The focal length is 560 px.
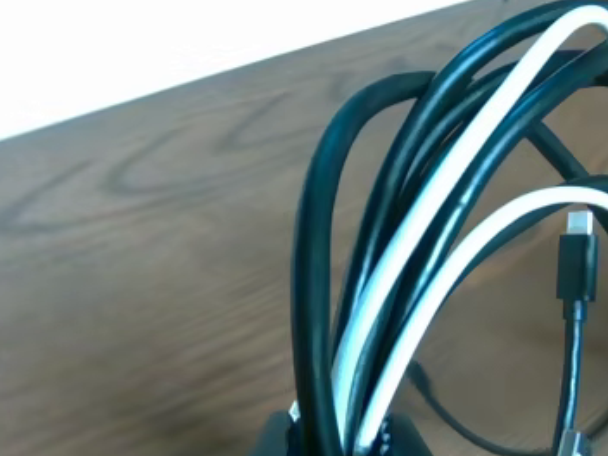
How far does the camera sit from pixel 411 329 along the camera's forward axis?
3.56 inches

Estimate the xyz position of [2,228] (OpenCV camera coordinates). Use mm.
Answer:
(-233, 1, 450)

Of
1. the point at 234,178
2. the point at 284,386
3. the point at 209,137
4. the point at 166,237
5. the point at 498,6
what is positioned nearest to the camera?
the point at 284,386

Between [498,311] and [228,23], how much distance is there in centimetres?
37.7

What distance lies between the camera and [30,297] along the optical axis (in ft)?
1.349

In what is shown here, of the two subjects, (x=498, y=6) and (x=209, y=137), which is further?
(x=498, y=6)

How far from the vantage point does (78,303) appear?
411mm

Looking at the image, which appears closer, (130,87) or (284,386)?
(284,386)

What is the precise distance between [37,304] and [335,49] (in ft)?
1.364

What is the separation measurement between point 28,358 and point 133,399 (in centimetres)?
7.9

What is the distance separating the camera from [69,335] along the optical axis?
393 mm

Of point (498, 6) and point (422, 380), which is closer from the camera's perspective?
point (422, 380)

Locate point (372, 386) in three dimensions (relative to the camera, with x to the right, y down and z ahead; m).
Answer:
(0.011, 0.026, 0.090)

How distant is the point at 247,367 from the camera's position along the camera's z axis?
1.261 feet

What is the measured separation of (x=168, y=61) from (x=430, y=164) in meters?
0.510

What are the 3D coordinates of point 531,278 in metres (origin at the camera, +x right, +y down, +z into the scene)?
(0.186, 0.042, 0.447)

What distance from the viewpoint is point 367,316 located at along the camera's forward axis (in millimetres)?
89

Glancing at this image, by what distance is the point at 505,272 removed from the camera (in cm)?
45.0

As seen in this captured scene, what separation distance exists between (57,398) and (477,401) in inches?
10.90

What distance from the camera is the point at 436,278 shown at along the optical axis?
0.299 feet

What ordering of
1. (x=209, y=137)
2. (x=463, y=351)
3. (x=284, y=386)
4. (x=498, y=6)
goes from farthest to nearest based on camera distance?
(x=498, y=6), (x=209, y=137), (x=463, y=351), (x=284, y=386)

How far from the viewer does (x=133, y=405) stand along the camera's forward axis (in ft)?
1.193

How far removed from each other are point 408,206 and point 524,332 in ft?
1.188
